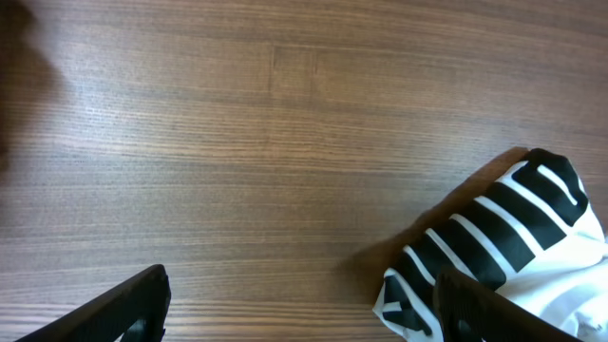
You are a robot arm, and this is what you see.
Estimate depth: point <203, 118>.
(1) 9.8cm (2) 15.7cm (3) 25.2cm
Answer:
(3)
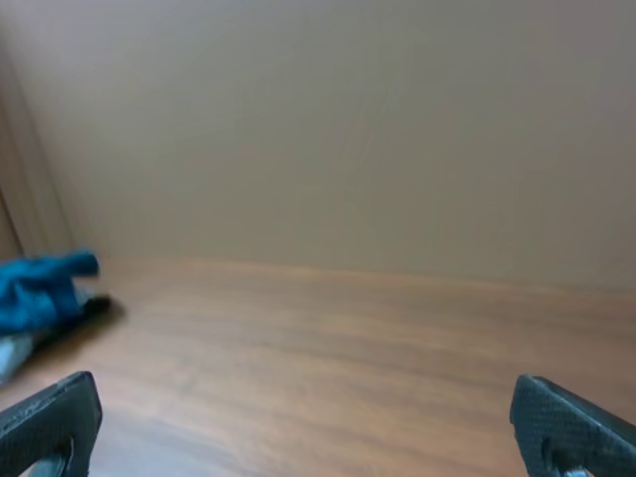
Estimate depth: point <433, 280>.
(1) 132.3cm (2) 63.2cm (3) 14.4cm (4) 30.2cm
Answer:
(2)
